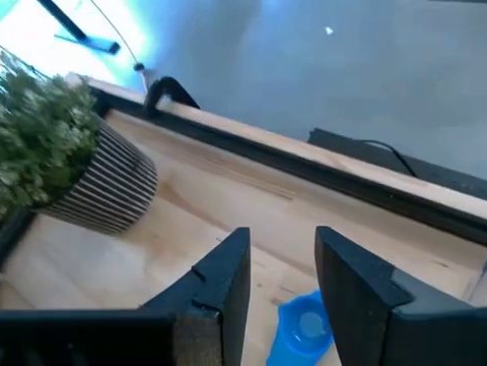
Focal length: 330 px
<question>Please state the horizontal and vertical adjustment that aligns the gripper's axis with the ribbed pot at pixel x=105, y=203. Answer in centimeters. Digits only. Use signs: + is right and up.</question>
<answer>[-18.9, -10.3]</answer>
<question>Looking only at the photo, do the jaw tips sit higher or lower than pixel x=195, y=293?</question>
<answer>higher</answer>
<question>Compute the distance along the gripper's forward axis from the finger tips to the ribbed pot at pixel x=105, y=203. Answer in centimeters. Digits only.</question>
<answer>26.0</answer>
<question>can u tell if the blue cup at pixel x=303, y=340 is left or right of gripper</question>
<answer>right</answer>
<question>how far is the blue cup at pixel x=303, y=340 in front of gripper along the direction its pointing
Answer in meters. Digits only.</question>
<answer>0.142</answer>
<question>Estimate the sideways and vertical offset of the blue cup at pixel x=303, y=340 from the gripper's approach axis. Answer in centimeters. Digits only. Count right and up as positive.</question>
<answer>[3.5, -19.0]</answer>
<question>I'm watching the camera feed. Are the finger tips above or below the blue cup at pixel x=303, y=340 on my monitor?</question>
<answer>above</answer>
